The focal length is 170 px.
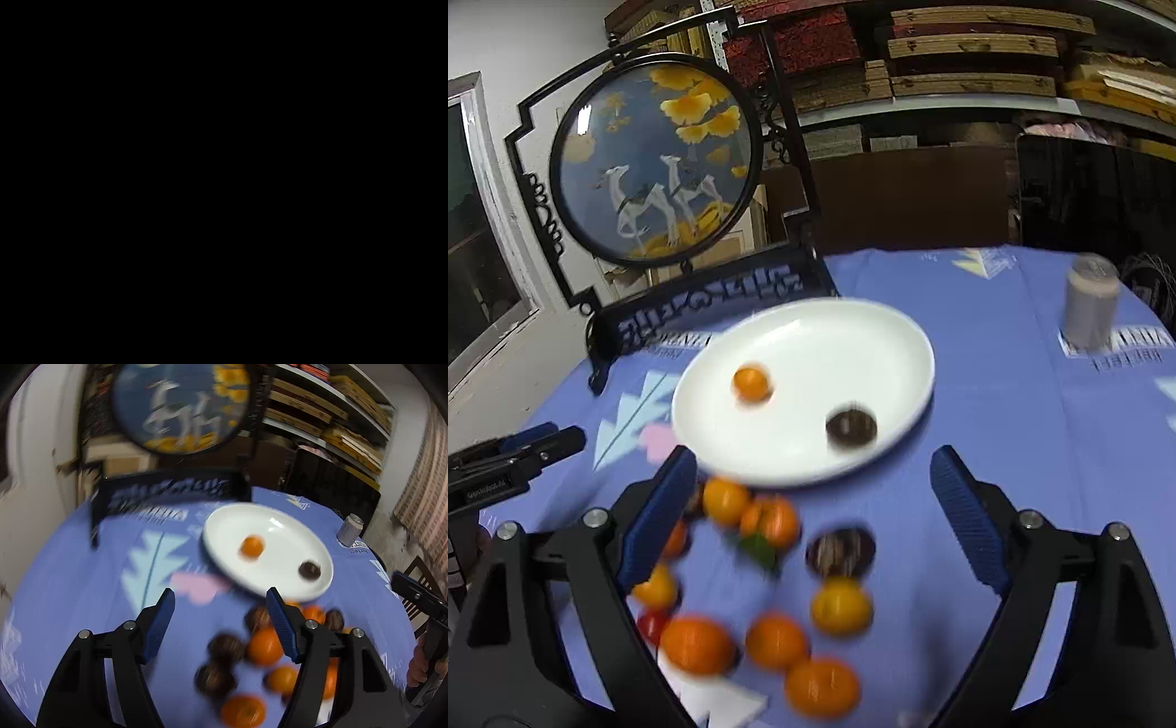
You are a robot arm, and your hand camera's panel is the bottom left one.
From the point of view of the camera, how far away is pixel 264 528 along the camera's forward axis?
14.74 inches

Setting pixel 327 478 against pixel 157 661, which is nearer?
pixel 157 661

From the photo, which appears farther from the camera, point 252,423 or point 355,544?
point 355,544

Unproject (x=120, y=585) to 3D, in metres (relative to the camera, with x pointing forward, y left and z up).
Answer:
(0.205, 0.140, -0.053)

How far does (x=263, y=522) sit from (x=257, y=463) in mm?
816

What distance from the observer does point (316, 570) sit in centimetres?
27.4

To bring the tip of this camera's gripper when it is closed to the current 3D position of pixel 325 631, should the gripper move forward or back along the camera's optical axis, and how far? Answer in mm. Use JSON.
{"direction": "back", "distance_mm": 66}

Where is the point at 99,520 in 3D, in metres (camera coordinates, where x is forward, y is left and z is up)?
(0.285, 0.250, 0.054)

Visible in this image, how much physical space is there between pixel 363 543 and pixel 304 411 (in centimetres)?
90.7

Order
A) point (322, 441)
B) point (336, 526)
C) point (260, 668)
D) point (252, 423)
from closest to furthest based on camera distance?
point (260, 668)
point (252, 423)
point (336, 526)
point (322, 441)

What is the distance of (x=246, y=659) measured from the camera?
17.1 centimetres

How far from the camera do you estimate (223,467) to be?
38.9cm

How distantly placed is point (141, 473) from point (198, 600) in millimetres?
255

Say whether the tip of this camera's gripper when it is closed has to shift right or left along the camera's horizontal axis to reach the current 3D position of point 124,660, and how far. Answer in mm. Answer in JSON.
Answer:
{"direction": "left", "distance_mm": 36}

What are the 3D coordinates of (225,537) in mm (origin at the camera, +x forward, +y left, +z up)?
(318, -6, 17)

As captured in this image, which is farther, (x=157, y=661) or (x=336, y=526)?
(x=336, y=526)

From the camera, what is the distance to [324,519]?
0.54m

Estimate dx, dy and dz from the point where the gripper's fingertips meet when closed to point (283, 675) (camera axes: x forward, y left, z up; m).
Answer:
(0.002, -0.064, -0.098)

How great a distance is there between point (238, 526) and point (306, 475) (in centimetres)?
92.1

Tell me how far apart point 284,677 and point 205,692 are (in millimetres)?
81

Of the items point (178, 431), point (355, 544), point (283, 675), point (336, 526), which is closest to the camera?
point (283, 675)

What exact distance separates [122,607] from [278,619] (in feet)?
0.62

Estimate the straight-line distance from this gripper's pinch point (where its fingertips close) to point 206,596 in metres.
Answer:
0.11

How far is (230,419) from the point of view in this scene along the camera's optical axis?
0.977ft

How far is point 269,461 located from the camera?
1010 mm

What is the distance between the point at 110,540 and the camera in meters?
0.26

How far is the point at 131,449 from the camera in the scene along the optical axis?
0.86 metres
